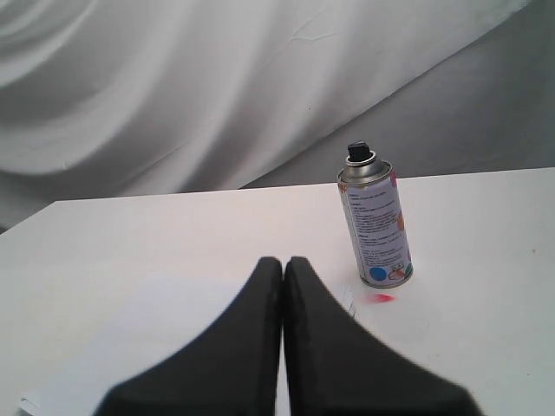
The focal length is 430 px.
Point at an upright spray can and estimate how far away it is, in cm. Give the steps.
Location: (375, 227)
Edges: (358, 142), (390, 288)
Apparent span = √((390 − 358)² + (288 − 142)²) = 149 px
Real span ≈ 16.7 cm
Distance from the camera = focal length × real span / apparent span = 430 × 16.7 / 149 = 48.2 cm
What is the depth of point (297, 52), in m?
0.931
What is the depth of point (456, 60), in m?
0.838
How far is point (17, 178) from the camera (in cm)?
148.2
